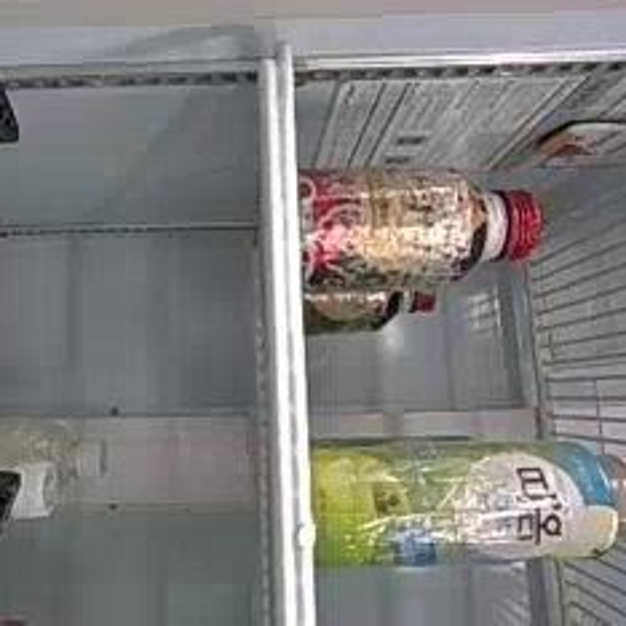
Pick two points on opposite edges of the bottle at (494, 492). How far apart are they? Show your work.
True size ≈ 5.3 cm
Edge pixels: (494, 442), (494, 560)
Size in the image = 560 - 442 = 118 px
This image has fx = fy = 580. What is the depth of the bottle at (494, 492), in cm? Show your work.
Distance from the camera = focal length × true size / size in the image = 580 × 5.3 / 118 = 26.1 cm
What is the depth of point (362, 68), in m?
0.31
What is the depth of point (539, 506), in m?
0.26
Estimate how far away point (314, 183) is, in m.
0.29
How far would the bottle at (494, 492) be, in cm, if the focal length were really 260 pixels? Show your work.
Distance from the camera = focal length × true size / size in the image = 260 × 5.3 / 118 = 11.7 cm
